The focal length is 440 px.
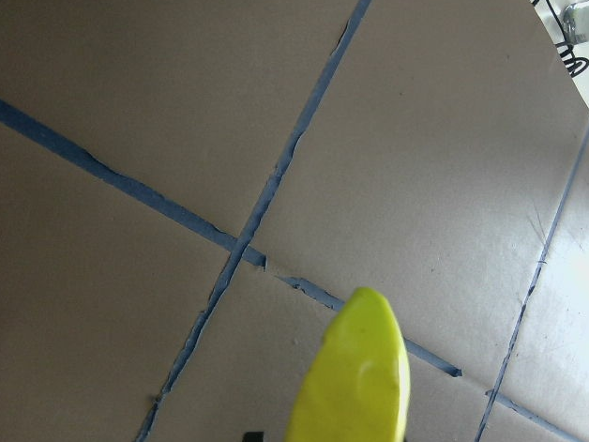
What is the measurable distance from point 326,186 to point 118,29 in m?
0.176

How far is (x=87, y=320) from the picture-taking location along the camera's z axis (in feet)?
0.816

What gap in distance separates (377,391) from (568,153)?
57.6cm

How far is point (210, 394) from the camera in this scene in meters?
0.298

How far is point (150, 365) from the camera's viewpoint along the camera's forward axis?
0.893 ft

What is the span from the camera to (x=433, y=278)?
42.8 cm

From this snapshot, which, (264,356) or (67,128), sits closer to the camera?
(67,128)

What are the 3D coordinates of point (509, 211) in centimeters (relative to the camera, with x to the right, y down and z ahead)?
(24.5, -1.1, 49.7)

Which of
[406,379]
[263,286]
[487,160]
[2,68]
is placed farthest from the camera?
[487,160]

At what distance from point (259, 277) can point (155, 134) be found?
0.394 feet

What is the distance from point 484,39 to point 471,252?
218 millimetres

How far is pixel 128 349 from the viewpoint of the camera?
26.3 cm

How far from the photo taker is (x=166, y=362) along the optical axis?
0.912 ft

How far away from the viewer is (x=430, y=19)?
0.391m

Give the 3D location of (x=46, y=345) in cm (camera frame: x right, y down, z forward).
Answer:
(-13.6, 6.8, 23.8)

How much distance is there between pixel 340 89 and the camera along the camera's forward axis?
34.0 centimetres

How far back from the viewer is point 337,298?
0.358m

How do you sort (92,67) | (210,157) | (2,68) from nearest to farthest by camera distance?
1. (2,68)
2. (92,67)
3. (210,157)

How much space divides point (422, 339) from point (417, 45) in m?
0.274

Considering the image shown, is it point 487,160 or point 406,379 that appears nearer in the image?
point 406,379

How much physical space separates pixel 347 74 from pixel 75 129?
20.3 cm

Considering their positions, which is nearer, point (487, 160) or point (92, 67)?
point (92, 67)

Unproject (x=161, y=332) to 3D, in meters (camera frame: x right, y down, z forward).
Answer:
(-0.084, 0.070, 0.275)
